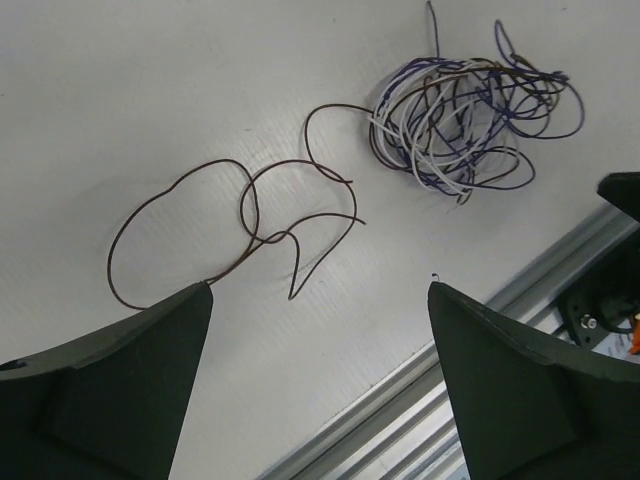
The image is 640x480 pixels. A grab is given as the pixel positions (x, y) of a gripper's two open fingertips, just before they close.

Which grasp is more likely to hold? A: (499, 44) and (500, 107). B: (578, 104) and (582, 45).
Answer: A

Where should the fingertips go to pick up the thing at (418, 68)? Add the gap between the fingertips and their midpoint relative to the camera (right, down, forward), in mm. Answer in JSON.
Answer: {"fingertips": [[484, 43], [486, 100]], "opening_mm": 43, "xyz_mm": [130, -138, 309]}

